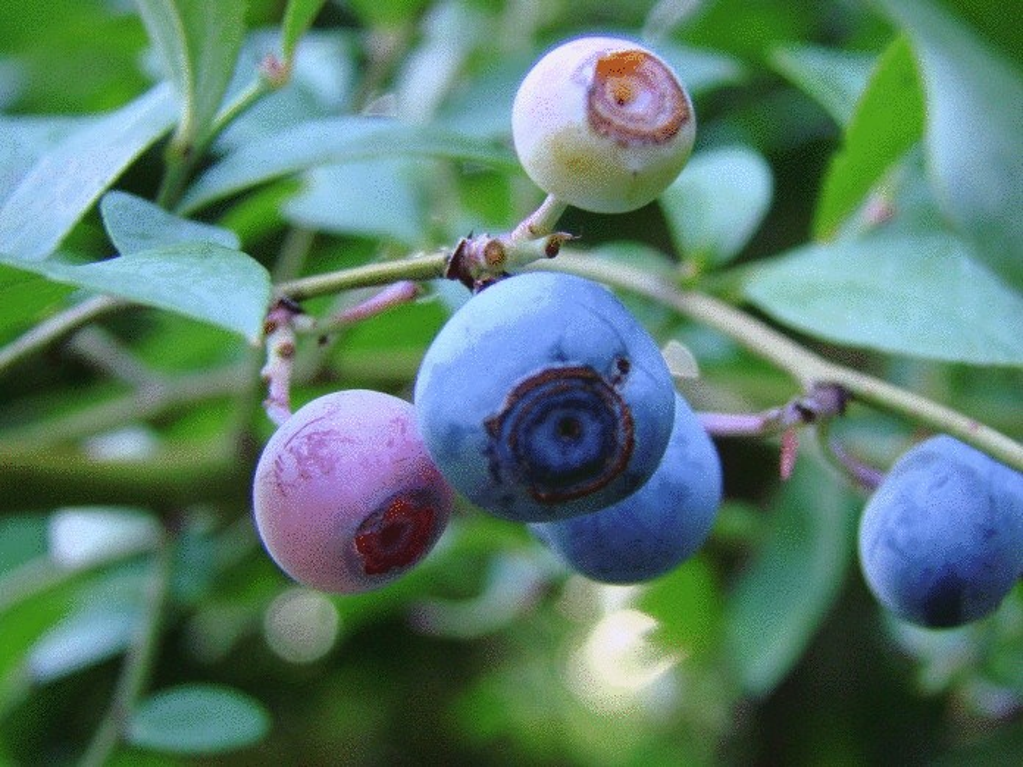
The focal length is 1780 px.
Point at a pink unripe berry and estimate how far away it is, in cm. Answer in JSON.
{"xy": [349, 492], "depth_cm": 9.1}
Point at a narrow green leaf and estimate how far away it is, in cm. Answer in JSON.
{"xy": [334, 153], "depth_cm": 11.3}
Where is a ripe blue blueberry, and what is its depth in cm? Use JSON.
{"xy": [544, 398], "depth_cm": 8.2}
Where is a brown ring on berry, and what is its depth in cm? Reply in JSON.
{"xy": [566, 423], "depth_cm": 8.3}
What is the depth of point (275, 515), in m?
0.09
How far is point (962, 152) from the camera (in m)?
0.10
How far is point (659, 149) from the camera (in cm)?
8.5
